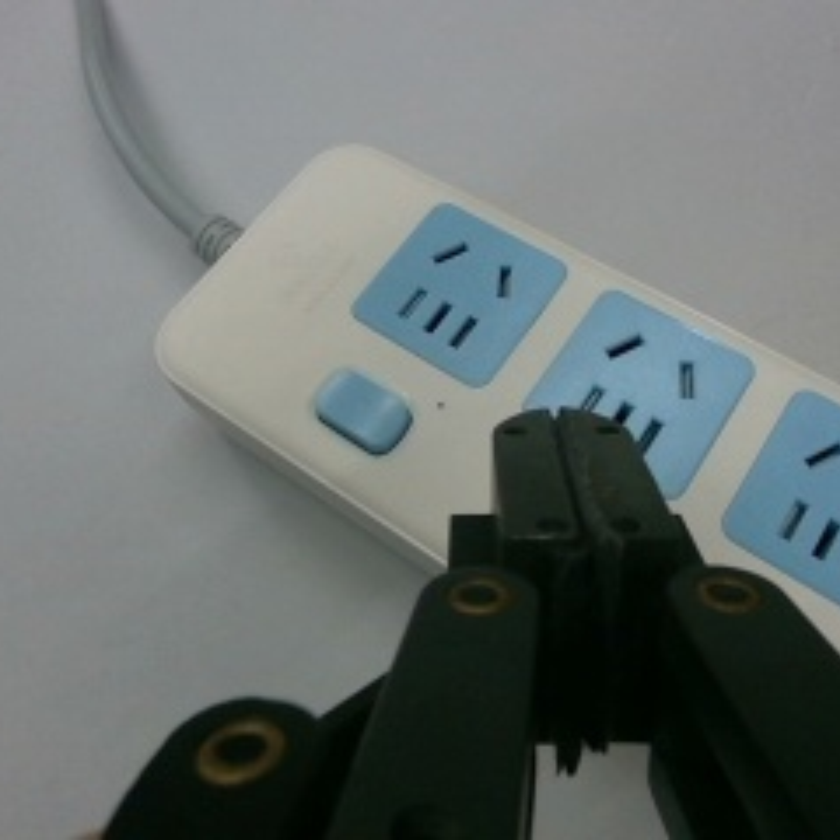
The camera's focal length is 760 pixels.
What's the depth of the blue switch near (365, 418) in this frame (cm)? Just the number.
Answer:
14.6
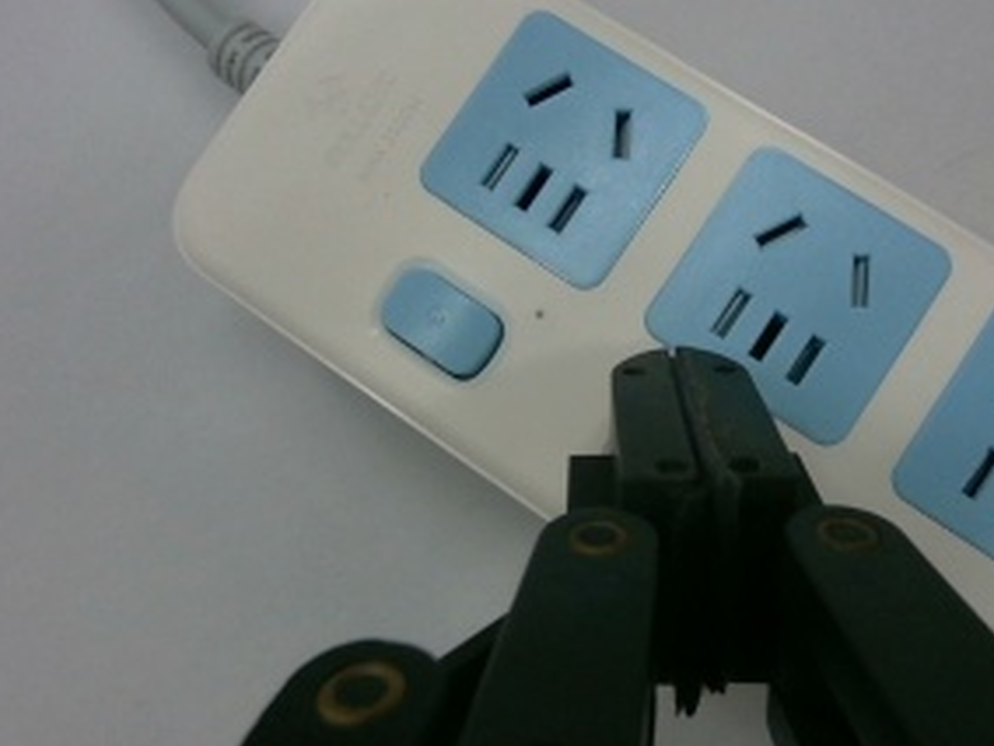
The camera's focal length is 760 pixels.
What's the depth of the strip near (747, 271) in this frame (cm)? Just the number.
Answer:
11.3
